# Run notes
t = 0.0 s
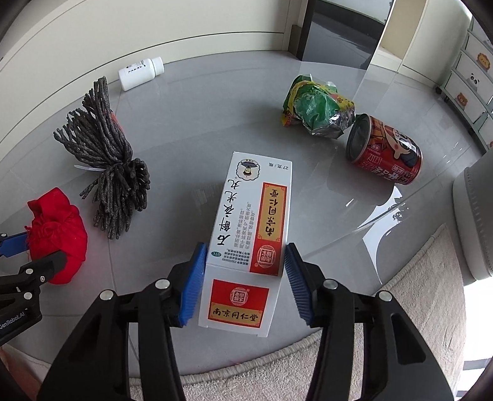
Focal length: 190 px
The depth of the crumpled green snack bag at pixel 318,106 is 0.180 meters.
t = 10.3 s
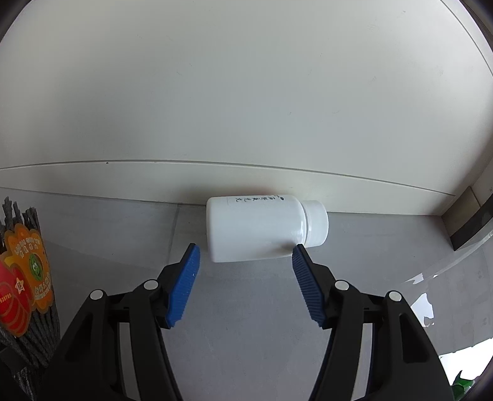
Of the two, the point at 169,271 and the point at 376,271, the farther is the point at 376,271.
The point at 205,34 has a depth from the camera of 0.069 meters.
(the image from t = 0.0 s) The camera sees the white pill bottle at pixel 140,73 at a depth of 0.245 meters.
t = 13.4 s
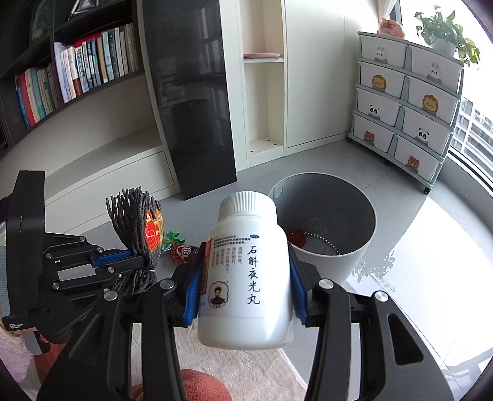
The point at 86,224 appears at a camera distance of 0.665 meters.
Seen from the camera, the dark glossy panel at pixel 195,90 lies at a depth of 0.559 meters.
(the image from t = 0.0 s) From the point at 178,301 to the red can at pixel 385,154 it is 0.219 meters.
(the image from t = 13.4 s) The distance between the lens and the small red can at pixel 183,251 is 0.538 meters.
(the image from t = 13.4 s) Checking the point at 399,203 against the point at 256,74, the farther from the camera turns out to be the point at 256,74.
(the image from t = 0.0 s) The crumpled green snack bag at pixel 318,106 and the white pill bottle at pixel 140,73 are 0.293 meters apart.
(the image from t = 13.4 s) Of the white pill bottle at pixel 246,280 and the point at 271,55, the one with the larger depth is the point at 271,55.
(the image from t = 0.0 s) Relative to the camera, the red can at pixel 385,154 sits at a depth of 0.164 meters.
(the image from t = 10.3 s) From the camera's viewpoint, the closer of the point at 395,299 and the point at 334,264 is the point at 395,299.
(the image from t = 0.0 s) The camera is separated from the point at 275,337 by 0.128 meters.
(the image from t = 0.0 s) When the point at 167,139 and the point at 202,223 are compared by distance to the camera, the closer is the point at 202,223.
